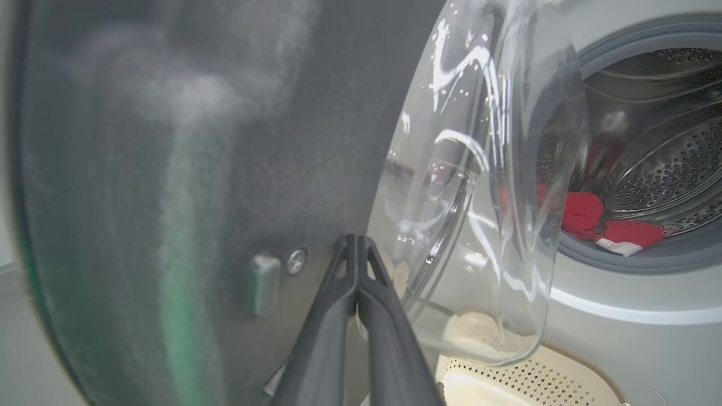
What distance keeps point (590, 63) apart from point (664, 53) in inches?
3.27

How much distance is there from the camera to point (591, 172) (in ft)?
1.424

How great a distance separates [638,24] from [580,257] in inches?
12.61

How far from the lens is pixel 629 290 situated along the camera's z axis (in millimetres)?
399

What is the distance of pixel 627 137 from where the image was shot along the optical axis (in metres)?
0.390

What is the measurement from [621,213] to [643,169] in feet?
0.238

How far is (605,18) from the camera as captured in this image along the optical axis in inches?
12.37

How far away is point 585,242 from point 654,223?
0.301ft

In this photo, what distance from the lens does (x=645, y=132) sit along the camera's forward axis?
375 millimetres

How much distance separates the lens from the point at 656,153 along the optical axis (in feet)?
1.240

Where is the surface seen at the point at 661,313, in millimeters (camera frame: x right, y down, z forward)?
(442, 144, 386)

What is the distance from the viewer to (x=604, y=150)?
0.413 m

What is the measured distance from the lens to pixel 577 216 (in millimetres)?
436

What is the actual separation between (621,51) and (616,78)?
0.122ft

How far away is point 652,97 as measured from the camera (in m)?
0.349

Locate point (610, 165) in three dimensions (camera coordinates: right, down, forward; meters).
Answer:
(0.386, -0.080, 0.418)

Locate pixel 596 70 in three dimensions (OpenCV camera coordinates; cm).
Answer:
(30.5, -19.2, 34.6)
